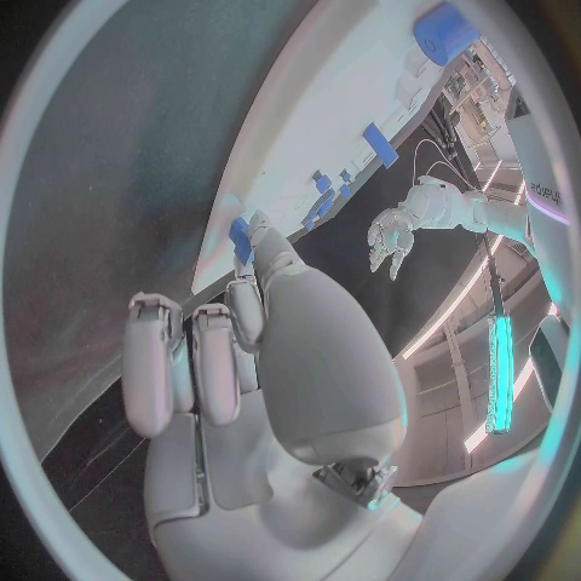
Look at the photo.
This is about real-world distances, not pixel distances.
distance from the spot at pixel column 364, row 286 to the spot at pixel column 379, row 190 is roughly 0.582 m
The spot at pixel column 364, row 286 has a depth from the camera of 1.106 m.
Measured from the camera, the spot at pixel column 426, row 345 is 2.359 m away.
